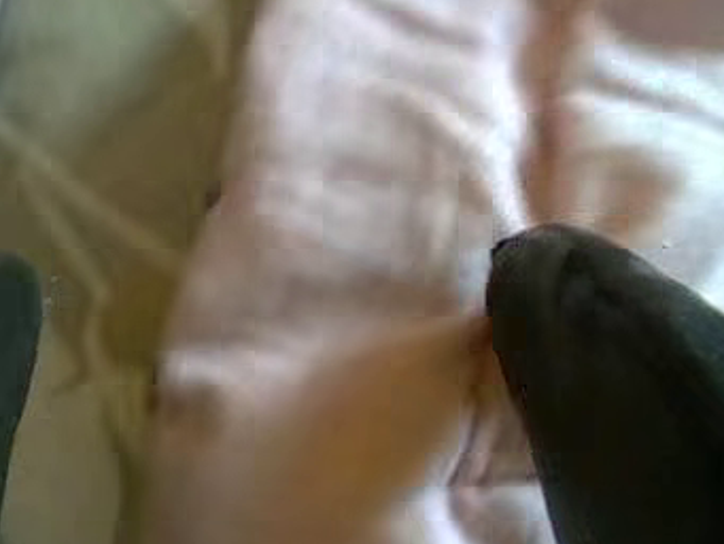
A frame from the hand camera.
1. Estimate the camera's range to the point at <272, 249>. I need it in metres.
0.104 metres
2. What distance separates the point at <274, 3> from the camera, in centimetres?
11.4 centimetres
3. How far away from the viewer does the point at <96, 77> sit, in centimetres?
13.7 centimetres
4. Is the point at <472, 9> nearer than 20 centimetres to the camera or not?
yes
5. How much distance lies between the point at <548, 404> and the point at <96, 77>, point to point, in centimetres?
8.9 centimetres
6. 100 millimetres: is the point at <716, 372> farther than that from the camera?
no
